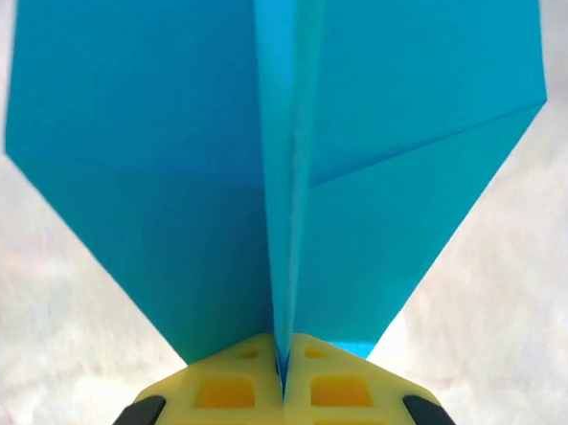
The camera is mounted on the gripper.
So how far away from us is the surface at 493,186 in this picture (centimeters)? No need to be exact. 14 cm
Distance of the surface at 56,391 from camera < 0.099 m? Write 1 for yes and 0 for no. 0
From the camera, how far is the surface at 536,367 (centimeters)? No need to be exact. 16 cm
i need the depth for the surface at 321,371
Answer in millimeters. 71 mm
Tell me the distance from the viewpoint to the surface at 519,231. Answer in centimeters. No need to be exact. 15 cm
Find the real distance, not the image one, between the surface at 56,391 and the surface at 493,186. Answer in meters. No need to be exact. 0.24 m
